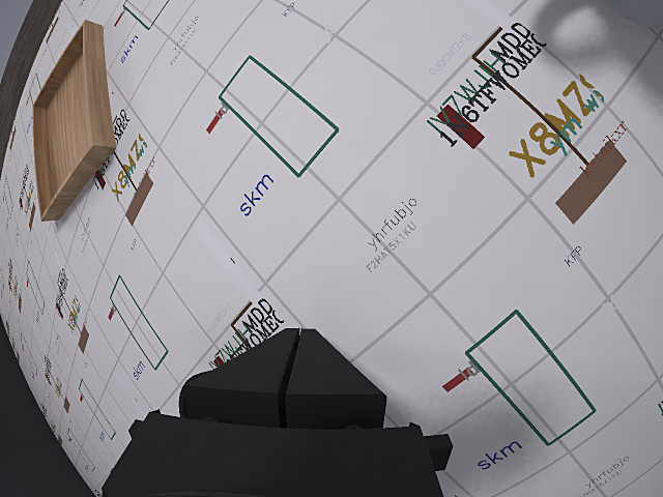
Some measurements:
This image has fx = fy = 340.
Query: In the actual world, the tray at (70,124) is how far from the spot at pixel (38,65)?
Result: 19.9 cm
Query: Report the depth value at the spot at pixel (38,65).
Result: 27.0 cm
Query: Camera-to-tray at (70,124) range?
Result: 22.2 cm
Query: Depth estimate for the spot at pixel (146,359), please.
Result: 20.8 cm
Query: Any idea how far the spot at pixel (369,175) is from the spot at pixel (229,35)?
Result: 11.5 cm
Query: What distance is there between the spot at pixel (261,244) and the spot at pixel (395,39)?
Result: 11.2 cm
